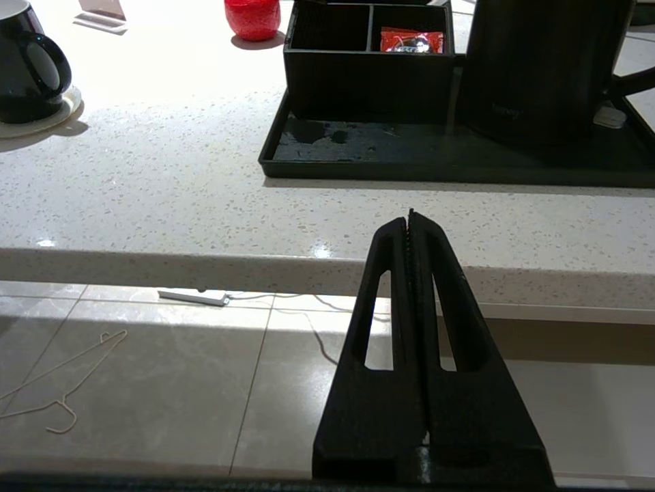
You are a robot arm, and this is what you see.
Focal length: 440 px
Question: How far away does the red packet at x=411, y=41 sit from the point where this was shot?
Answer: 0.439 metres.

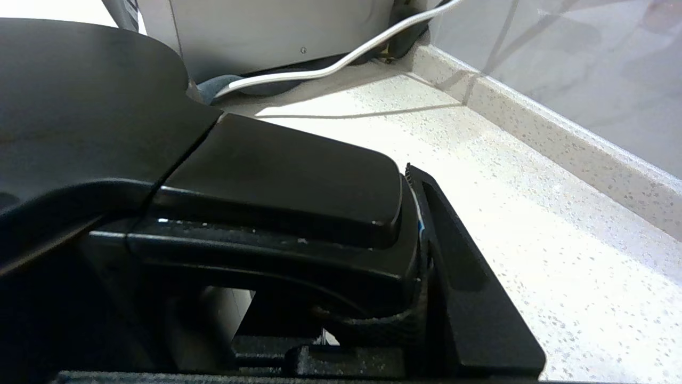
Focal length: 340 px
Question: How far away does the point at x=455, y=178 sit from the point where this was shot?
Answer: 0.379 metres.

